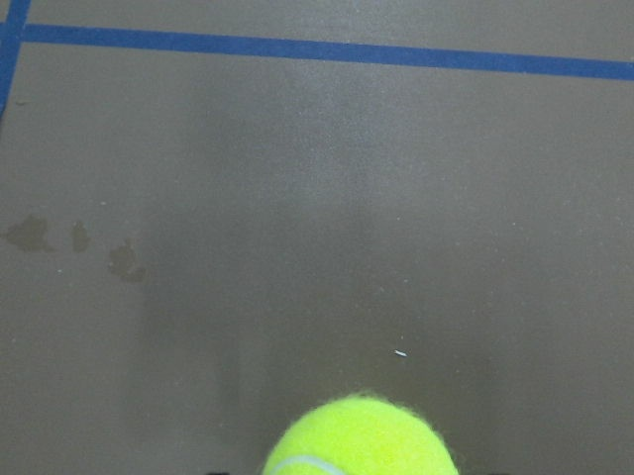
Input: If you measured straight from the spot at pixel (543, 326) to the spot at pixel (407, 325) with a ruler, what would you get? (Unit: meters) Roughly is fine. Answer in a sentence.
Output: The actual distance between the spot at pixel (543, 326) and the spot at pixel (407, 325) is close to 0.06 m.
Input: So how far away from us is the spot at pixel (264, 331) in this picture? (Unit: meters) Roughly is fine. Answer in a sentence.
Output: Seen from the camera, the spot at pixel (264, 331) lies at a depth of 0.20 m.
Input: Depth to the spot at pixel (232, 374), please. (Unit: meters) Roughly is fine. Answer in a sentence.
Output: From the viewpoint of this photo, the spot at pixel (232, 374) is 0.20 m away.
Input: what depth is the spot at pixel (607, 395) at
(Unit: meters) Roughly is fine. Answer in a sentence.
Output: Seen from the camera, the spot at pixel (607, 395) lies at a depth of 0.20 m.
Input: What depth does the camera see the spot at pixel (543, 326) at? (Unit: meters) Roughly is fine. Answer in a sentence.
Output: Relative to the camera, the spot at pixel (543, 326) sits at a depth of 0.20 m.
